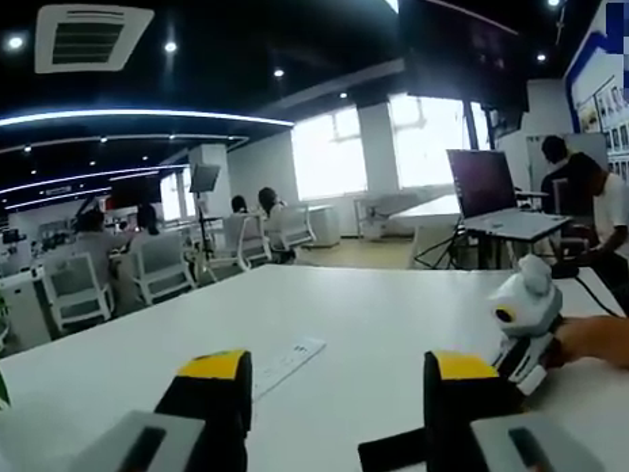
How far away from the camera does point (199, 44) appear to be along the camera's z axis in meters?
2.443

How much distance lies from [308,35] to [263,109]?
222.7 centimetres

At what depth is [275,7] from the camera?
211.8 centimetres

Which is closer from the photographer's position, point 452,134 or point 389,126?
point 452,134

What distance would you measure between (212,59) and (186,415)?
3746mm

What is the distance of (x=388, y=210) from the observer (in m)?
4.715

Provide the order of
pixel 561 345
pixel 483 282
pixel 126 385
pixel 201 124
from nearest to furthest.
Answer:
1. pixel 561 345
2. pixel 126 385
3. pixel 483 282
4. pixel 201 124

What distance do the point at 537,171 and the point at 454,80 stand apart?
2.123 m

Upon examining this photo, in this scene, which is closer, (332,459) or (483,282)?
(332,459)

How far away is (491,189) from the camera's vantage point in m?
0.844

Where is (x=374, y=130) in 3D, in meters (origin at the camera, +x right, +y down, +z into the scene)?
(1.046, -1.845, 4.704)

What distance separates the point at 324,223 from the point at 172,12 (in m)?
3.711

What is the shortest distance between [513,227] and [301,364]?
67.3 centimetres

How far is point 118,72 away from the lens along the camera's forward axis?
2.334 m

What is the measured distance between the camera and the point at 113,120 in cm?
358.6

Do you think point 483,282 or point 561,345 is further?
point 483,282

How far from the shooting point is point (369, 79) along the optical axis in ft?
12.572

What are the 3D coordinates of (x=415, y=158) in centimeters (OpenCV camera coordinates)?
(165.7, -128.5, 438.4)

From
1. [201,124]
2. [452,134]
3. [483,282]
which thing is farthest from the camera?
[201,124]

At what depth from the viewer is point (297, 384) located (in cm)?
38.6

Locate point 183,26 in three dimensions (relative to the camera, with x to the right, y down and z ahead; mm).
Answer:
(-1330, -2031, 2025)

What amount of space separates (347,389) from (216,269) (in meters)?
2.749

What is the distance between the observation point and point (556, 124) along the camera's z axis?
2843mm
